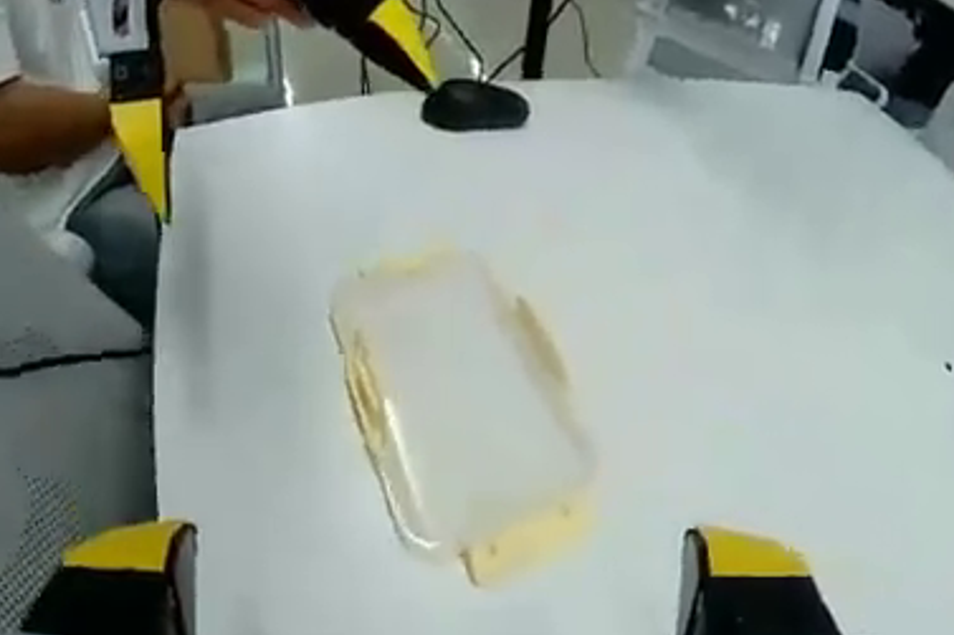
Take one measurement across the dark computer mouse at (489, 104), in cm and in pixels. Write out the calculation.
Actual span: about 9.9 cm
Opposite edges: (423, 104), (527, 104)
Apparent span = 527 - 423 = 104 px
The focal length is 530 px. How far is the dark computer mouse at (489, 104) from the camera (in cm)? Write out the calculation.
Distance from the camera = focal length * actual span / apparent span = 530 * 9.9 / 104 = 50.5 cm
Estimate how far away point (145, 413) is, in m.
0.287
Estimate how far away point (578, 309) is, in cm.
33.1
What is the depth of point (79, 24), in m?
0.633
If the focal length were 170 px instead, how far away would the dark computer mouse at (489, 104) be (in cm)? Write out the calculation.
Distance from the camera = focal length * actual span / apparent span = 170 * 9.9 / 104 = 16.2 cm
